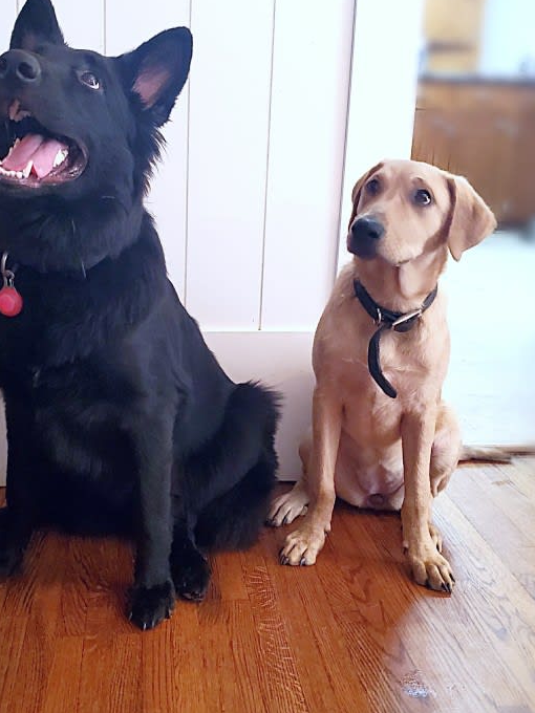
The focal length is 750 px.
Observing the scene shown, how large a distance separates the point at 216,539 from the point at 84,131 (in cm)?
86

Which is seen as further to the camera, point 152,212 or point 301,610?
point 152,212

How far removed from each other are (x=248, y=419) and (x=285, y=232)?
18.1 inches

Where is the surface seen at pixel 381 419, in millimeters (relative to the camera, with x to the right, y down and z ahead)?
(230, 127, 1531)

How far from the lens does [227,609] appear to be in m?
1.39

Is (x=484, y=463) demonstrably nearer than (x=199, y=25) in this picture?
No

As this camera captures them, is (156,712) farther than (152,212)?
No

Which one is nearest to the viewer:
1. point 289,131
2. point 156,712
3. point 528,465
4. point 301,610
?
point 156,712

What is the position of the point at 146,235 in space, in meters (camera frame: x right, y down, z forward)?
(-0.23, -0.23, 1.38)

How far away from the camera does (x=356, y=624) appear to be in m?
1.37

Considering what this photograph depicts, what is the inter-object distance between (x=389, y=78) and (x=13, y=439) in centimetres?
113

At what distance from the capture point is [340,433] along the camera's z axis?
1.64 metres

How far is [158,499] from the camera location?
53.8 inches

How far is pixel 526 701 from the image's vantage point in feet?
3.96

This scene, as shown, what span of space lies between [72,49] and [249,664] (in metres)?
1.06

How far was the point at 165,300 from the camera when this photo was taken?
1410mm

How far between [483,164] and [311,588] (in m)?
0.96

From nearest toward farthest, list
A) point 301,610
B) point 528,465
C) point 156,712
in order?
point 156,712
point 301,610
point 528,465

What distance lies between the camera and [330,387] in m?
1.55

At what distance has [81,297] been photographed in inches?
50.8

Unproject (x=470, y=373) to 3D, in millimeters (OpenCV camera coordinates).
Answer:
(551, 45, 2047)

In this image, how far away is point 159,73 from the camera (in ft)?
4.19

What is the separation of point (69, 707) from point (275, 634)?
365 mm
